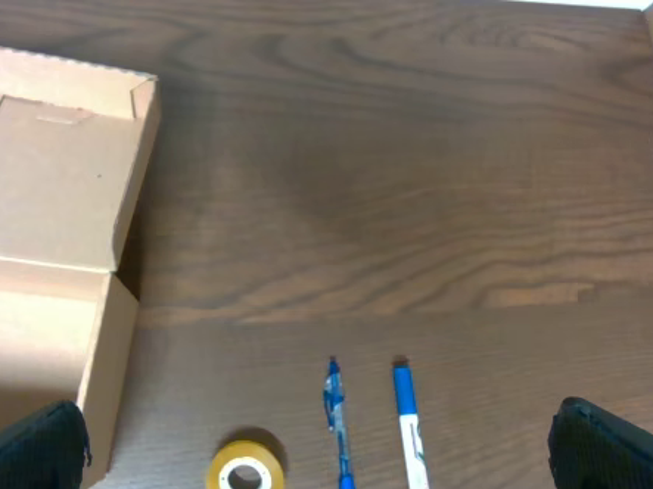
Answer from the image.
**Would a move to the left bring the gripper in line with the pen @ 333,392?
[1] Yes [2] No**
2

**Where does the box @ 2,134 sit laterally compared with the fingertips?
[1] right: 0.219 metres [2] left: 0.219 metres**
2

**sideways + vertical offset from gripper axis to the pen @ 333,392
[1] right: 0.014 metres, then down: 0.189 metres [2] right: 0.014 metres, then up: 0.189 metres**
1

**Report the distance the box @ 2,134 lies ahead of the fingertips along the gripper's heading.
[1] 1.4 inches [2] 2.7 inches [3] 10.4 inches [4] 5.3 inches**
3

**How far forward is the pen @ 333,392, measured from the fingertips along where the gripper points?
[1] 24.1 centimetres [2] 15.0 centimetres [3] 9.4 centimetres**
1

